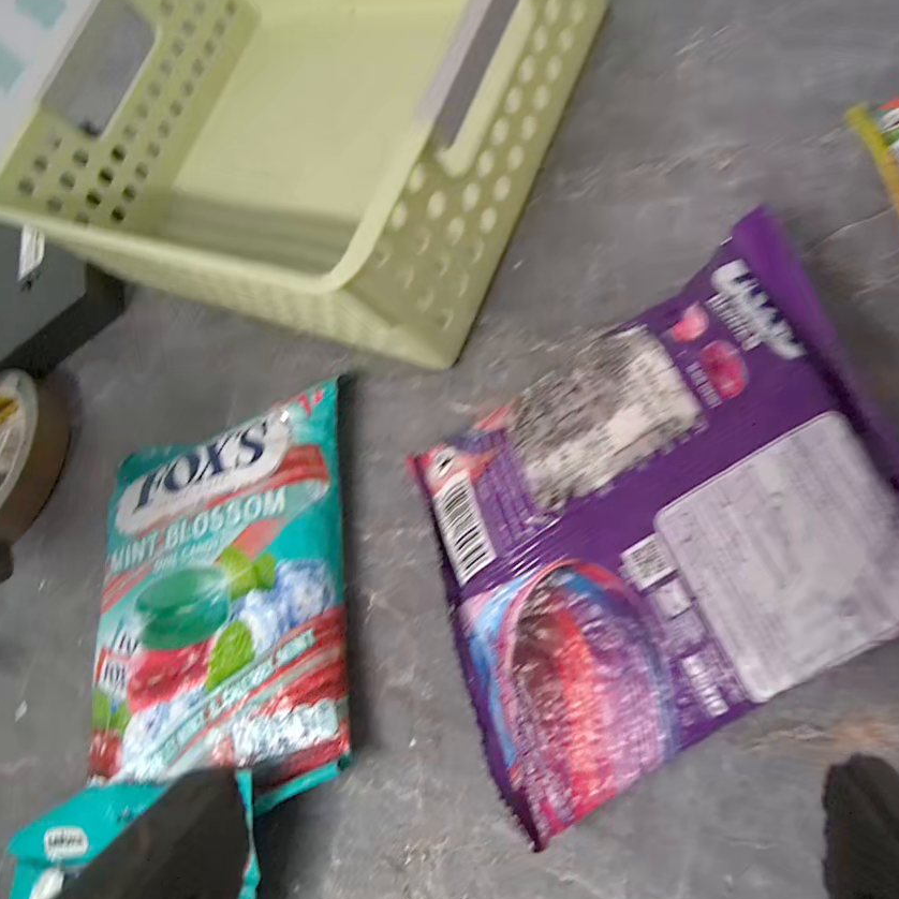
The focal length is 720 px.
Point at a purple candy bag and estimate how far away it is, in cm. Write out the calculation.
Position in the image: (692, 529)
Endpoints: (458, 642), (870, 403)
Apparent span = sqrt((870 - 458)^2 + (642 - 403)^2) = 476 px
Real span: about 15.1 cm
Depth = focal length * real span / apparent span = 720 * 15.1 / 476 = 22.8 cm
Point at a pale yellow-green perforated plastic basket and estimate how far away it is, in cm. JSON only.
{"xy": [306, 96], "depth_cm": 43.2}
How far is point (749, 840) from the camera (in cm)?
20.9
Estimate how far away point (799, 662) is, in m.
0.204
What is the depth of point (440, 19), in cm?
40.4
